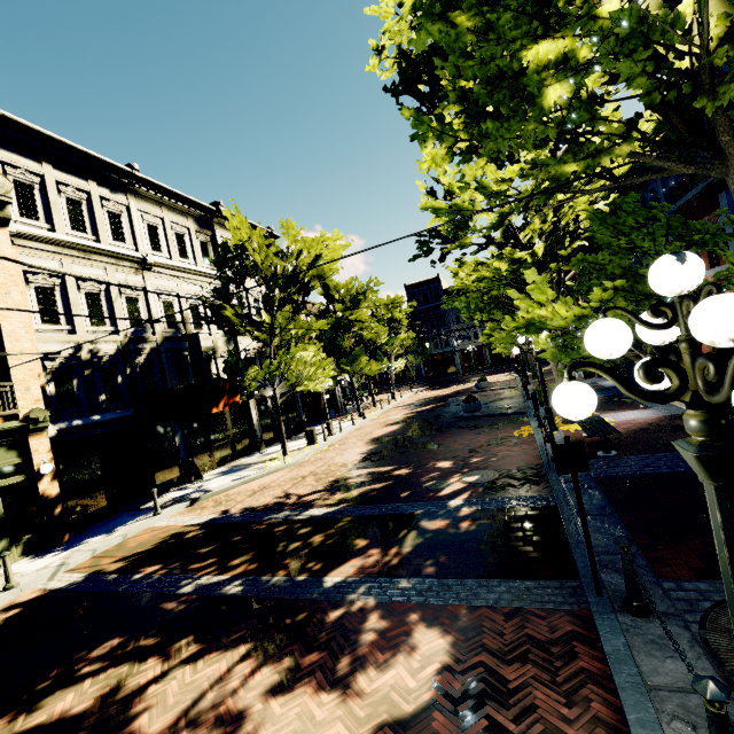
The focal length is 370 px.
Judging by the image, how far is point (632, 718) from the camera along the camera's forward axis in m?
3.15

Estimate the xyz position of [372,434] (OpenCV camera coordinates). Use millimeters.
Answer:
(280, 3645, 19938)

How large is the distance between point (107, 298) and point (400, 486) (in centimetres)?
1381

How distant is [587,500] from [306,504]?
7.24m

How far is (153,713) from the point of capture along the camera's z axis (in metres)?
4.42

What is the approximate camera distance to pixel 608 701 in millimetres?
3477

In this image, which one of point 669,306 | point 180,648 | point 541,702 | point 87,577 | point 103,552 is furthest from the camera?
point 103,552

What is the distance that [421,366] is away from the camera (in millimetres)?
54000

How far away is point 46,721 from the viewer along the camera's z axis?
4.63 metres

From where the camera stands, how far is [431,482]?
10.4 m

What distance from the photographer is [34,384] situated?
11445 mm

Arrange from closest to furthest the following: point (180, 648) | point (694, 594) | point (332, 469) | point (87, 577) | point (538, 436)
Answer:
point (694, 594)
point (180, 648)
point (87, 577)
point (538, 436)
point (332, 469)

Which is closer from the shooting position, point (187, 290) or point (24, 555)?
point (24, 555)

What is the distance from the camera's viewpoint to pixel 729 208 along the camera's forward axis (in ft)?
29.3

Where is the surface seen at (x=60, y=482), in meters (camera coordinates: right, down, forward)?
(-10.09, 3.79, 12.07)

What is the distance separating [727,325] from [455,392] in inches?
1186

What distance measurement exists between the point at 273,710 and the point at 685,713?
399 centimetres

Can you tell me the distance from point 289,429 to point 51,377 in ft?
41.1

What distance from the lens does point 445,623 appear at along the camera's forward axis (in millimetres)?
4898

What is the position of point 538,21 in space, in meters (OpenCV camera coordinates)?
(1.43, -2.89, 3.06)

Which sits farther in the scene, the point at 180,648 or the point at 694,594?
the point at 180,648

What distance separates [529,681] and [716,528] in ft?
9.75

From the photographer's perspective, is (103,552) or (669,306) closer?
(669,306)
